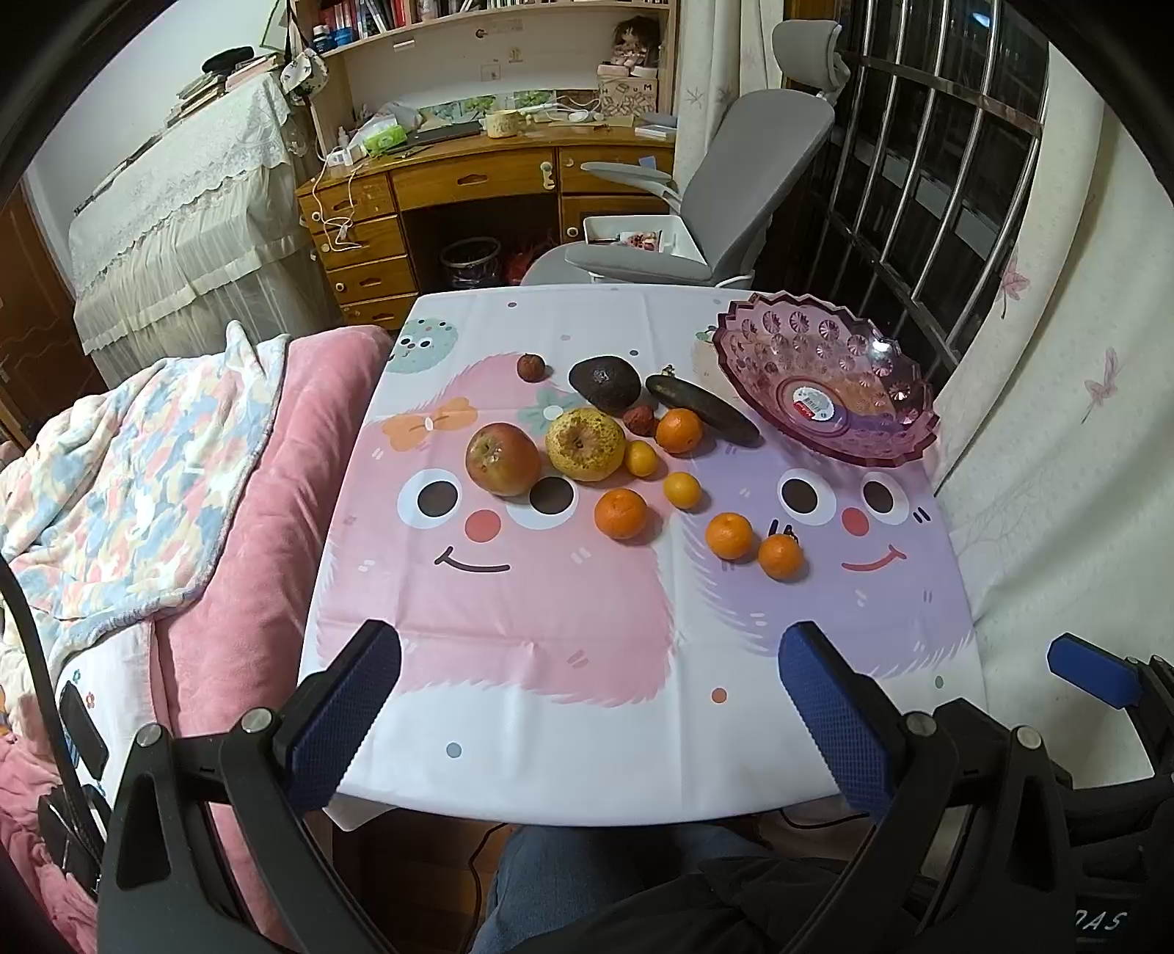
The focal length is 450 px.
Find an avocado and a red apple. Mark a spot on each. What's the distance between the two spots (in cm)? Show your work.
Avocado: pixel (609, 382), depth ~ 44.4 cm
Red apple: pixel (503, 461), depth ~ 38.7 cm
Gap across the image ~ 12.7 cm
Depth gap = 44.4 - 38.7 = 5.7 cm
Straight-line distance = sqrt(gap across the image**2 + depth gap**2) = sqrt(12.7**2 + 5.7**2) = 13.9 cm
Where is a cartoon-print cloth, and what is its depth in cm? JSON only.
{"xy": [585, 677], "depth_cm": 33.7}
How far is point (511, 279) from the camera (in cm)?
156.4
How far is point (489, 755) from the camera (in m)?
0.304
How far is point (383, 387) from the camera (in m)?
0.516
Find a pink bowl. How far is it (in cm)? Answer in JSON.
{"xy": [817, 369], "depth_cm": 50.9}
